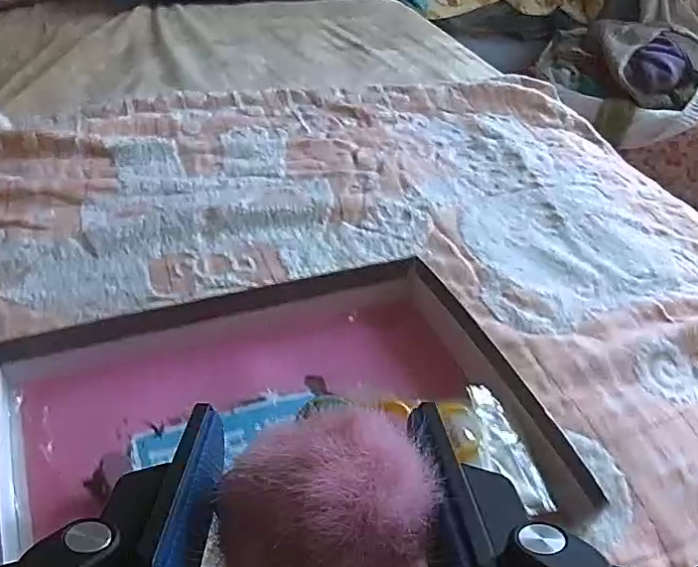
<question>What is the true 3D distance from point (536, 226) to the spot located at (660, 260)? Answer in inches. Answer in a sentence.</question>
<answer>Between point (536, 226) and the spot located at (660, 260), the distance is 4.9 inches.</answer>
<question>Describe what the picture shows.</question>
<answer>A gripper holds a fluffy pink ball over a shallow pink-bottomed box containing a few small items, set on a peach and white patterned cover.</answer>
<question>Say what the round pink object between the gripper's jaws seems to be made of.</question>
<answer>Fluffy fur-like material</answer>
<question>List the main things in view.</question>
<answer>Gripper jaws, fluffy pink ball, shallow open box, blue packet, shiny clear wrapper, patterned bedding, bundled cloth</answer>
